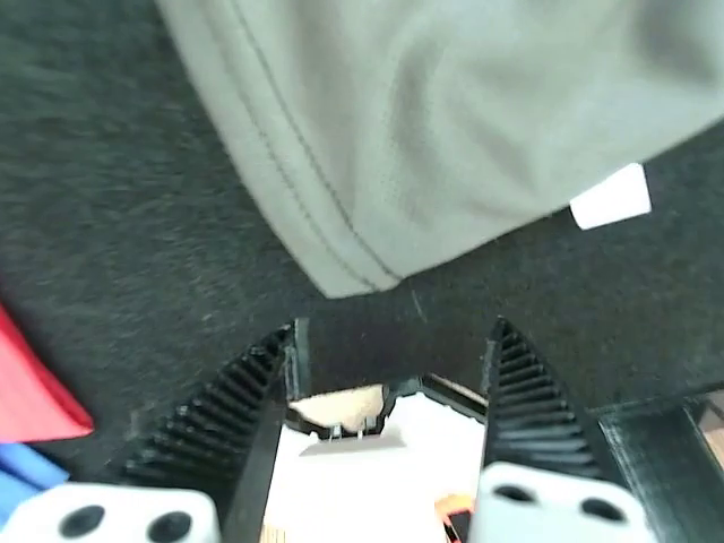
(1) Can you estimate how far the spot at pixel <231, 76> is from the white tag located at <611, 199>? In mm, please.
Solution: approximately 101 mm
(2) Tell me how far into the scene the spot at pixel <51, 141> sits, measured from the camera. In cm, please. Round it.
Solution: approximately 12 cm
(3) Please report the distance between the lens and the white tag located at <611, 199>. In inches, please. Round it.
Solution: approximately 5 in
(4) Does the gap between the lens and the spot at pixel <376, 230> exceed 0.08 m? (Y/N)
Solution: Y
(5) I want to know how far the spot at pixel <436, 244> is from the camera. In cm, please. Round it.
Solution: approximately 14 cm
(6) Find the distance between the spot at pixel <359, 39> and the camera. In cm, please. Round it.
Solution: approximately 11 cm
